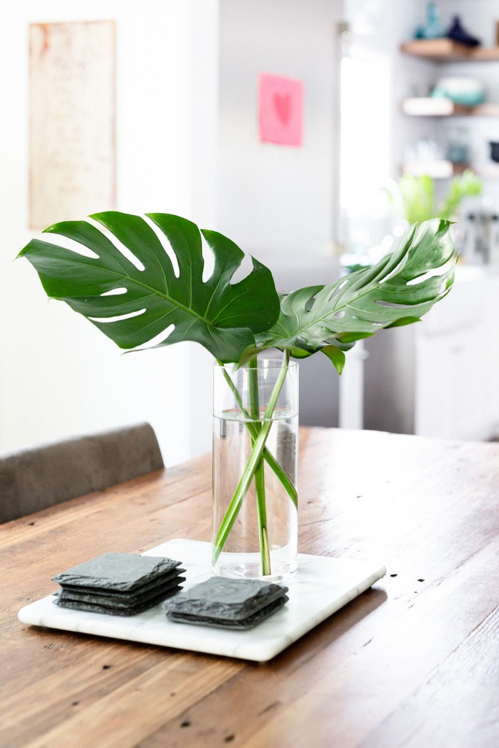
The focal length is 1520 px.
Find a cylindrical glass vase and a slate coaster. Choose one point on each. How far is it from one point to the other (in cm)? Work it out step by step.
Cylindrical glass vase: at (255, 469), depth ≈ 159.5 cm
Slate coaster: at (126, 594), depth ≈ 154.4 cm
Offset across the image ≈ 18.0 cm
Depth offset = 159.5 − 154.4 = 5.1 cm
Total distance = √(offset across the image² + depth offset²) = √(18.0² + 5.1²) = 18.7 cm
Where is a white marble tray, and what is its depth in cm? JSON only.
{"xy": [251, 644], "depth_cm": 145.9}
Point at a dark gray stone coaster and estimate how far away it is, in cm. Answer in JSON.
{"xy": [119, 599], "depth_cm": 154.6}
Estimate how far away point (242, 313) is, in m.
1.61
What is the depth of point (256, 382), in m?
1.61
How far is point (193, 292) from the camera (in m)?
1.60
